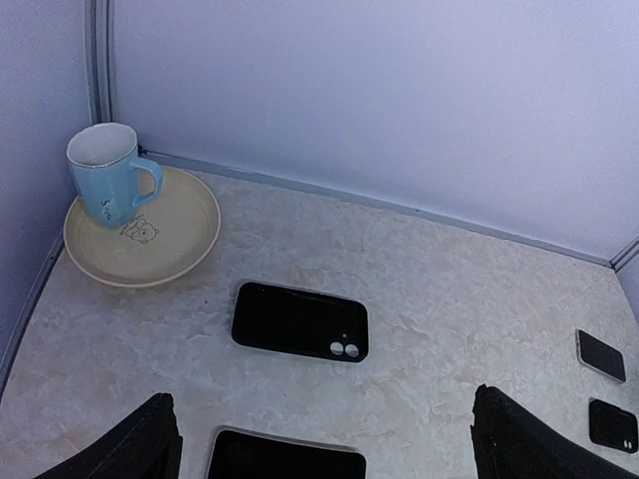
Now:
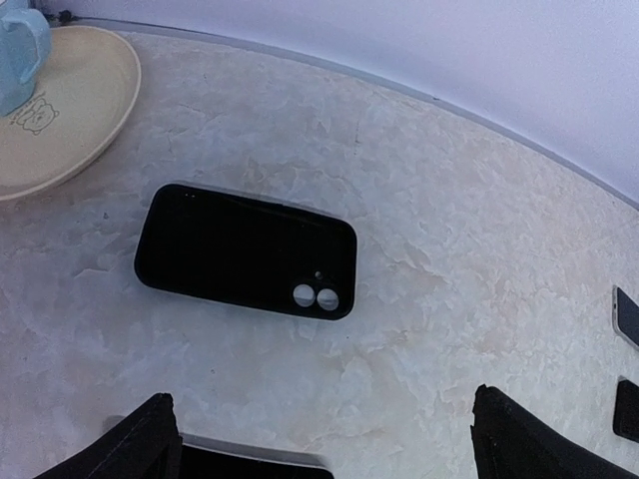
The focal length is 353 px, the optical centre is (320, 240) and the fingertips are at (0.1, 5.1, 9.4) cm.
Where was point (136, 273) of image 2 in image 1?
[231, 337]
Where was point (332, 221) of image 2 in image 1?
[351, 303]
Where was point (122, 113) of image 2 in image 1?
[212, 233]
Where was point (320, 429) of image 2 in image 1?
[354, 430]
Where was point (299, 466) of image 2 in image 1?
[342, 452]
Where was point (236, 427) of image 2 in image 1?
[300, 429]
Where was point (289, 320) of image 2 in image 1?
[329, 364]
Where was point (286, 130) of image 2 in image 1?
[315, 246]
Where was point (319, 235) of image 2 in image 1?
[343, 312]
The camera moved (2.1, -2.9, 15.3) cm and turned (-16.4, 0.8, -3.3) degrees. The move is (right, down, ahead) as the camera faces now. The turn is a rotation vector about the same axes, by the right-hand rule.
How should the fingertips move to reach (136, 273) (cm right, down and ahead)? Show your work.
Match in image 1: (231, 337)
Lens distortion: too large to triangulate
Depth by eye ≈ 20.7 cm
Right of the camera ≈ -11.9 cm
Down from the camera ≈ 2.2 cm
From the fingertips = (right, down, depth) - fingertips = (-11.9, 2.2, 20.7) - (0.1, 5.1, 9.4) = (-12.0, -2.9, 11.3) cm
If I closed now, would that point be between the fingertips? no
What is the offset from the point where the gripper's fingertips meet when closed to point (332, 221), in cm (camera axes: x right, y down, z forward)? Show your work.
Match in image 1: (351, 303)
Lens distortion: too large to triangulate
Depth by eye ≈ 26.5 cm
Right of the camera = (x - centre x) * depth / focal length = (332 - 320) * 26.5 / 353 = 0.9 cm
Down from the camera = (y - centre y) * depth / focal length = (221 - 240) * 26.5 / 353 = -1.4 cm
From the fingertips = (right, down, depth) - fingertips = (0.9, -1.4, 26.5) - (0.1, 5.1, 9.4) = (0.8, -6.5, 17.1) cm
If I closed now, would that point be between the fingertips? no
